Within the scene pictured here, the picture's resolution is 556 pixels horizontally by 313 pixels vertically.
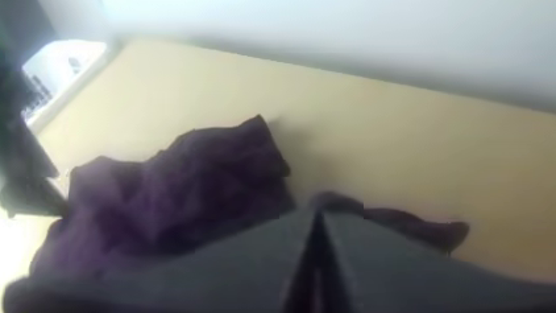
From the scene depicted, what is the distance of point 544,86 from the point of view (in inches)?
23.34

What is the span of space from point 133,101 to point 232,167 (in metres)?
0.35

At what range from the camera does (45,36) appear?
168.0 cm

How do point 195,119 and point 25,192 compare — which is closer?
point 25,192

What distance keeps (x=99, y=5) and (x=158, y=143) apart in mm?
815

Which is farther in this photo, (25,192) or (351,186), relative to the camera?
(351,186)

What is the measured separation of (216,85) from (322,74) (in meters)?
0.18

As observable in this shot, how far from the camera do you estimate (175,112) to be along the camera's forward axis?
739 mm

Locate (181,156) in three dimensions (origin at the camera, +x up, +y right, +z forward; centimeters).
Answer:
(-0.2, -12.1, 55.7)

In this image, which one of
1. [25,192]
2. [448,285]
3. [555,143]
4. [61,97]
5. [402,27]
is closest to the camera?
[448,285]

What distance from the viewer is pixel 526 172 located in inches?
18.58

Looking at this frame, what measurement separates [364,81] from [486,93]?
210mm

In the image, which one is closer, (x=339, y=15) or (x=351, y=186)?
(x=351, y=186)

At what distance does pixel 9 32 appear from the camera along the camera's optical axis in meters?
1.54

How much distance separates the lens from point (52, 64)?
1183 millimetres

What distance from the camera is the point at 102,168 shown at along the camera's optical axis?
626mm

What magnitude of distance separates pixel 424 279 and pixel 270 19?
2.798ft

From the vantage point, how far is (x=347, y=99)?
641mm

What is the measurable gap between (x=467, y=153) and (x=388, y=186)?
0.349 feet

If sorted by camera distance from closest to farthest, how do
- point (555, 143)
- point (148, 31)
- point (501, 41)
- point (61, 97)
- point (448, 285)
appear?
point (448, 285), point (555, 143), point (501, 41), point (61, 97), point (148, 31)

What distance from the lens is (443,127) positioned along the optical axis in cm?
55.6

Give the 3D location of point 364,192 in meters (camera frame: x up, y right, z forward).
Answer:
(-0.043, 0.102, 0.531)

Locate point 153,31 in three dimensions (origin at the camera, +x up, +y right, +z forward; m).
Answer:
(0.333, -0.346, 1.174)
